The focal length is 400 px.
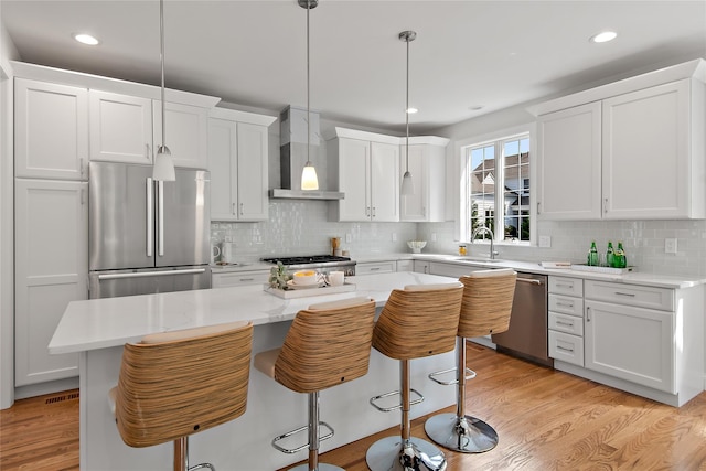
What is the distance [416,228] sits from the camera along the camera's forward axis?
6.02 metres

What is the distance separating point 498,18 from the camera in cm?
264

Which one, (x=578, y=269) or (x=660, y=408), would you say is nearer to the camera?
(x=660, y=408)

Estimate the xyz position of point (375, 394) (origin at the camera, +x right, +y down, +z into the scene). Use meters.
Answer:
(0.14, 1.00, 2.51)

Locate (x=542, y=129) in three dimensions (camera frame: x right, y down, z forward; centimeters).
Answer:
(188, -105, 395)

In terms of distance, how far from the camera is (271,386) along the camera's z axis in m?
2.11

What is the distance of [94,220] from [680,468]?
418 centimetres

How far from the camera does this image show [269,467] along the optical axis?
212 centimetres

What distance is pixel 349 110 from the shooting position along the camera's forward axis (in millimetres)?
4766

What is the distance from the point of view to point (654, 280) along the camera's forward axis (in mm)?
2947

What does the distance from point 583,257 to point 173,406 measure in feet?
12.8

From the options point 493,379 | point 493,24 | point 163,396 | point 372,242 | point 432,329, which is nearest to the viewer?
point 163,396

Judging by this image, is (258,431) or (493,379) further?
(493,379)

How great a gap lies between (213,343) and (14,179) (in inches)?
109

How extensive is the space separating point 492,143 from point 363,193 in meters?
1.72

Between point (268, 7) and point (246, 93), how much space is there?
1.70 meters

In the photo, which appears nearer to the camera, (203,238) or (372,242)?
(203,238)

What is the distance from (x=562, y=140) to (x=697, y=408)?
2375 millimetres

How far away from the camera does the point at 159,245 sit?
3.38 meters

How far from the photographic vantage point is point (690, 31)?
282cm

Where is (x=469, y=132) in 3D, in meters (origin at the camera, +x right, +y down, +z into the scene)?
(1.52, -1.34, 5.20)

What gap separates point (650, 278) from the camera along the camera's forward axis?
3055 millimetres

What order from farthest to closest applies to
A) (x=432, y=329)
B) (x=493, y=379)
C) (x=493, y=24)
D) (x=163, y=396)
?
(x=493, y=379) → (x=493, y=24) → (x=432, y=329) → (x=163, y=396)
